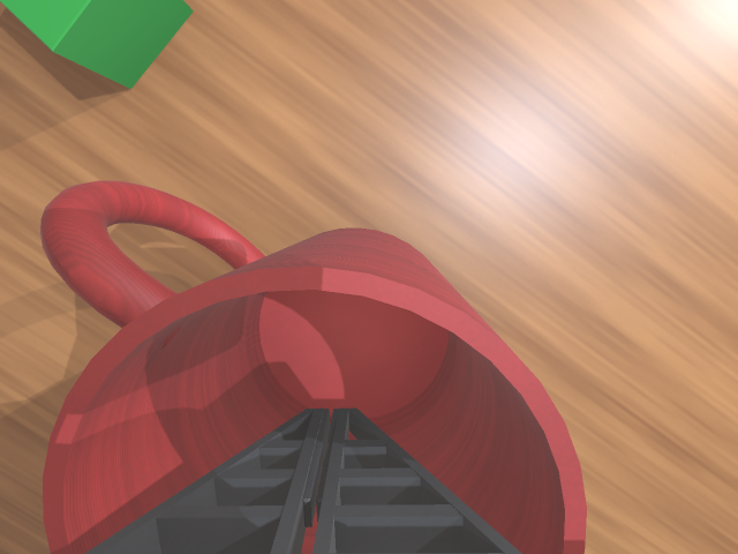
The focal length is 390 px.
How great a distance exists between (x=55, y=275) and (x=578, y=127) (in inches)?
8.00

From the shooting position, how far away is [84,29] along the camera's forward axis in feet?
0.358

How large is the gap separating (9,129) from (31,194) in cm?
2.4

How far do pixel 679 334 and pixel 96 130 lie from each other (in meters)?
0.231

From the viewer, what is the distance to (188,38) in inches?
5.41

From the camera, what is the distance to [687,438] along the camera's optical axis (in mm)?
158

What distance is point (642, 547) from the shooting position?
0.549 feet

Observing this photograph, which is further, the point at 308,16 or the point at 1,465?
the point at 1,465

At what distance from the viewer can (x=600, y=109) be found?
0.138 m

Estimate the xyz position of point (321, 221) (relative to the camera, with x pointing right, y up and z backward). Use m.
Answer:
(-0.018, 0.021, -0.147)

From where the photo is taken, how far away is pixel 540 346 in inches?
6.03

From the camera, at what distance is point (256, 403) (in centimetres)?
13.2

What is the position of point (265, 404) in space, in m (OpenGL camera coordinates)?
(-0.036, -0.044, -0.137)

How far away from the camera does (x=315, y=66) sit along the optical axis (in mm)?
138

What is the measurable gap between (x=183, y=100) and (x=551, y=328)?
160 millimetres
